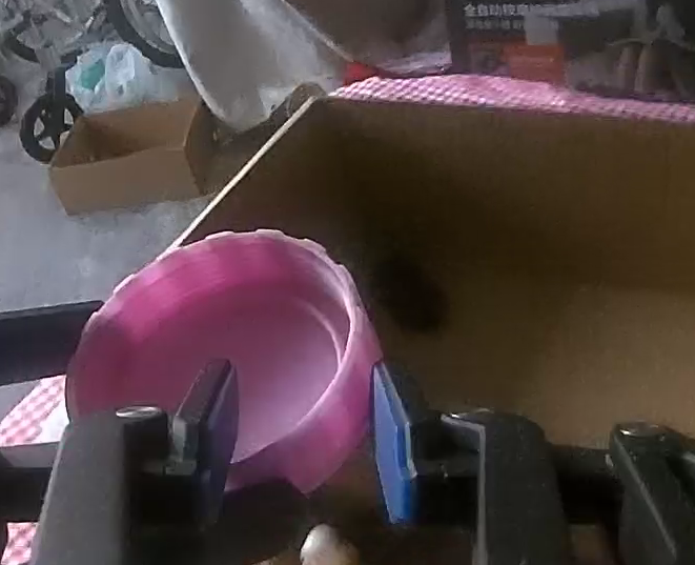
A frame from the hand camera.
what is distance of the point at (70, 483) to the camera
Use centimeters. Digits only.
7.8

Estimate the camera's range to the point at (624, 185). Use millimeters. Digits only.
371

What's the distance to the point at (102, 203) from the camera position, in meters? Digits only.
1.412

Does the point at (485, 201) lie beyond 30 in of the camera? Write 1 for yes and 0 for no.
0

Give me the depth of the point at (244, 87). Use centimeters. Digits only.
142.6

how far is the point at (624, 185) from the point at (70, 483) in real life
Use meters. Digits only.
0.344

